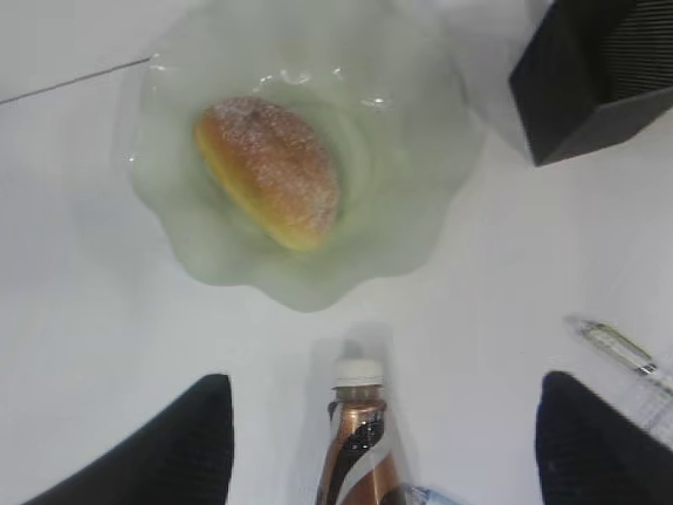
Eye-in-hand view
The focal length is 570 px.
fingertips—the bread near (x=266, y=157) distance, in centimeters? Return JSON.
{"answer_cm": 25.7}
